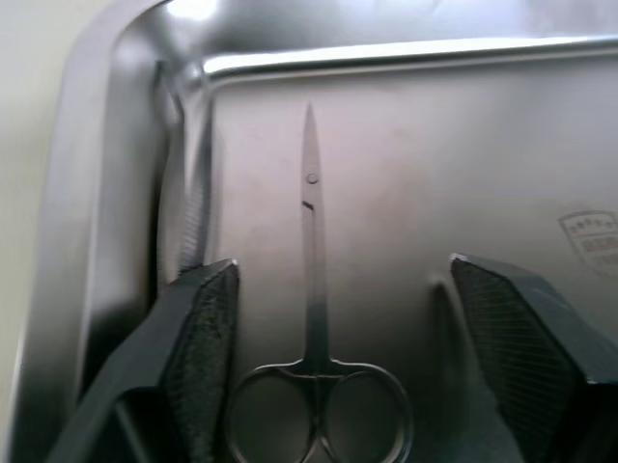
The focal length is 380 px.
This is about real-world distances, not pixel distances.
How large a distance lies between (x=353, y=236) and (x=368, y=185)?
17 mm

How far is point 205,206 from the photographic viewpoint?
0.107 meters

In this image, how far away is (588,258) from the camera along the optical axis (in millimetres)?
117

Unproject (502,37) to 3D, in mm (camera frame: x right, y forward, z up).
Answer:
(79, 154, 79)

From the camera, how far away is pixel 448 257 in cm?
10.5

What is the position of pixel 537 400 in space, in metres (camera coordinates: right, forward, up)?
(0.037, 0.062, -0.028)

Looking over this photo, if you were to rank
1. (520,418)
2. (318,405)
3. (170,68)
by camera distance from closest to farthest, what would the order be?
(520,418) → (318,405) → (170,68)

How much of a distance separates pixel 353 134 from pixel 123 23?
84mm

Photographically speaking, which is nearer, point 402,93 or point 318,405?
point 318,405

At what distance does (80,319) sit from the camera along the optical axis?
71 millimetres

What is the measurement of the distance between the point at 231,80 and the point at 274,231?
0.057 meters

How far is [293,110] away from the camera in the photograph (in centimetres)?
12.2

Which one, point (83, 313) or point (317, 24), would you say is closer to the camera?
point (83, 313)

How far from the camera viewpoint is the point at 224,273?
0.081m

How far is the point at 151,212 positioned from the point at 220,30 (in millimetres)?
64

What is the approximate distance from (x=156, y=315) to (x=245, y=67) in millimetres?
94

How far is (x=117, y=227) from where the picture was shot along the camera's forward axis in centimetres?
8.5

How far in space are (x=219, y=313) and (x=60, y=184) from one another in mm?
44

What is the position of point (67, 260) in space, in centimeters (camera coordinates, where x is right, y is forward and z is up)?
(-4.8, 7.4, -0.6)

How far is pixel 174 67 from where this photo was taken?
11.4 cm

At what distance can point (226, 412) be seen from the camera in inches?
3.30

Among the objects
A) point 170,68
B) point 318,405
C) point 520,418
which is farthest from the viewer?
point 170,68

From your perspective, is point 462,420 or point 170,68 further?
point 170,68
